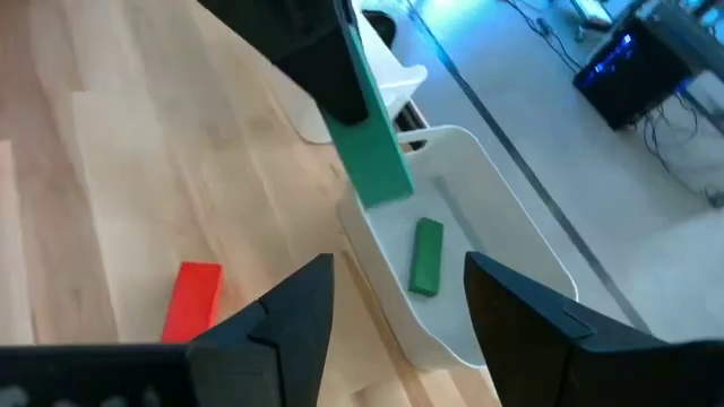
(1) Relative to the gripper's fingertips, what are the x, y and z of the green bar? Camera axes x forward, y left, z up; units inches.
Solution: (9.4, -1.7, -1.3)
